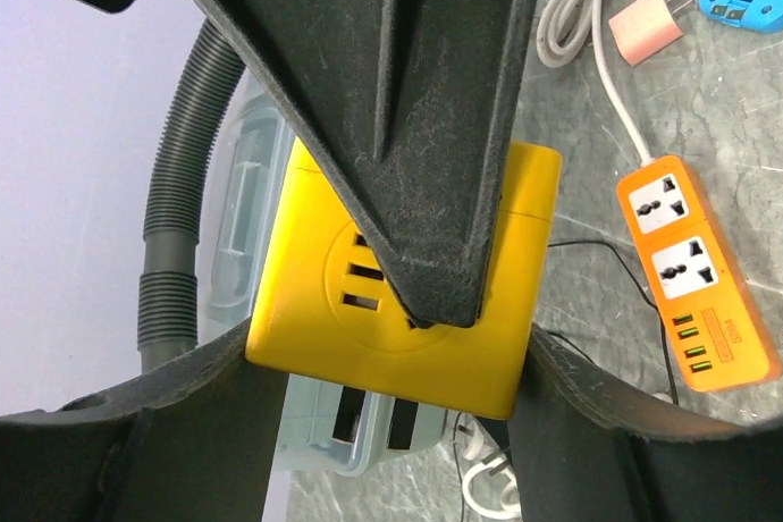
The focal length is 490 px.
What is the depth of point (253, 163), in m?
0.43
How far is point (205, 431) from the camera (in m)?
0.09
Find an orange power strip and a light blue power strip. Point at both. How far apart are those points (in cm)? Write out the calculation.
Orange power strip: at (721, 343), depth ≈ 29.9 cm
Light blue power strip: at (757, 6), depth ≈ 33.1 cm
Gap in the image plane ≈ 22.9 cm
Depth gap = 33.1 - 29.9 = 3.2 cm
Straight-line distance = √(gap in the image plane² + depth gap²) = √(22.9² + 3.2²) = 23.1 cm
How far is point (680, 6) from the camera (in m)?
0.39
